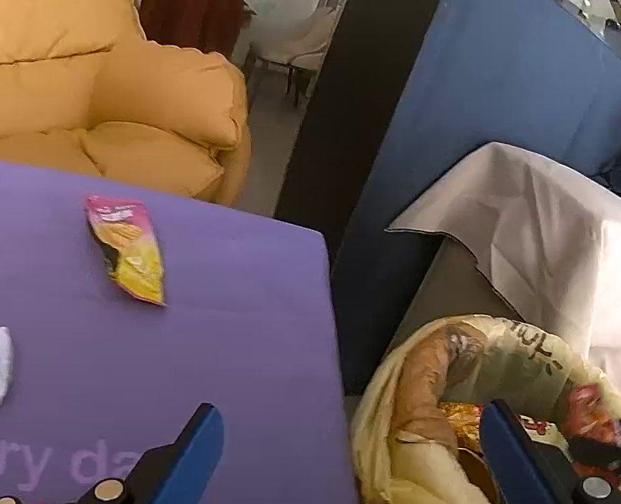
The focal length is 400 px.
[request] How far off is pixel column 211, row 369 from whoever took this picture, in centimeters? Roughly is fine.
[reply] 24 centimeters
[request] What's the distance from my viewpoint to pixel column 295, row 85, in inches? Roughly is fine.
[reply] 120 inches
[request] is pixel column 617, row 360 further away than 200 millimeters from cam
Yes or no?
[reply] Yes
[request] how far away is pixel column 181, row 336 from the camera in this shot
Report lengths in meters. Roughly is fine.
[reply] 0.26 meters
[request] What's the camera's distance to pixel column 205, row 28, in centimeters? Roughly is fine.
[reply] 170 centimeters
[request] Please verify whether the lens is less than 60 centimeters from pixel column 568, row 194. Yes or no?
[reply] Yes
